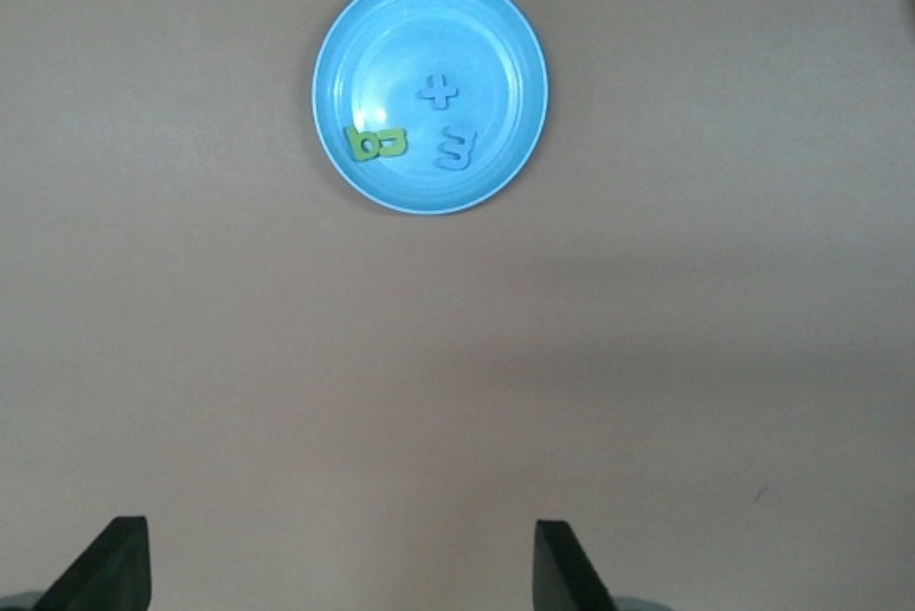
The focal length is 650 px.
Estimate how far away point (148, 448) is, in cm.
64.2
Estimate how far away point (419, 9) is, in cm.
55.2
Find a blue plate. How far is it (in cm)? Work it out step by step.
Pixel: (431, 79)
Endpoints: (313, 92), (547, 92)
Apparent span = 547 - 313 = 234 px
Physical span ≈ 19.8 cm
Depth = focal length * physical span / apparent span = 650 * 19.8 / 234 = 55.0 cm
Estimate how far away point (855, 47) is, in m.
0.555
